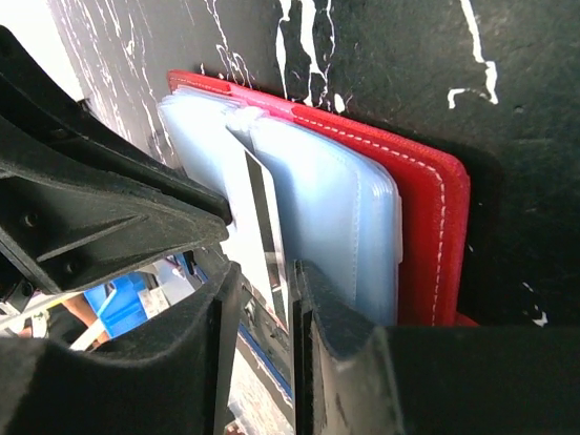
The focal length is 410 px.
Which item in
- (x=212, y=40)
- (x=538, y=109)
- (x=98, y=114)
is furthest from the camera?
(x=98, y=114)

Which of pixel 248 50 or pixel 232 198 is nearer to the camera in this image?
pixel 248 50

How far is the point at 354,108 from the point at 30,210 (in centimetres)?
13.4

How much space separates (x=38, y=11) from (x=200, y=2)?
0.541 metres

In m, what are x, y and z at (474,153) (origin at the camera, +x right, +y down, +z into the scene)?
(0.035, -0.012, 0.077)

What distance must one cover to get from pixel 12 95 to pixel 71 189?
0.148 feet

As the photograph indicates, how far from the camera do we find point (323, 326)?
83 millimetres

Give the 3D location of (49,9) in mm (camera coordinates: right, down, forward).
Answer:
(-311, -269, 530)

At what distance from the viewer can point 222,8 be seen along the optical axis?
0.452 ft

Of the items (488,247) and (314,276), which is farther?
(314,276)

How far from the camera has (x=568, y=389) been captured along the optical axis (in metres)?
0.031

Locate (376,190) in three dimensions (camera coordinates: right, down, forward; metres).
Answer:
(0.018, -0.006, 0.088)

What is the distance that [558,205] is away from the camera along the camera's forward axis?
68mm

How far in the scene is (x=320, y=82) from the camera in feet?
0.356

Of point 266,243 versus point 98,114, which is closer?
point 266,243

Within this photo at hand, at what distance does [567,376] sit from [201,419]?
0.058m

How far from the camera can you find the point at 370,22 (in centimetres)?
8.6

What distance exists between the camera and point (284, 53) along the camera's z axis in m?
0.117

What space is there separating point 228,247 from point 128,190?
0.069m

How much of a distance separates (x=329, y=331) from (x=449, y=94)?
0.165ft

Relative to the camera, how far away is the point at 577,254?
0.068 m

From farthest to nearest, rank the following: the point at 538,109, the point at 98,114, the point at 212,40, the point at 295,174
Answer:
1. the point at 98,114
2. the point at 212,40
3. the point at 295,174
4. the point at 538,109

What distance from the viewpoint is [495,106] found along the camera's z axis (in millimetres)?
70
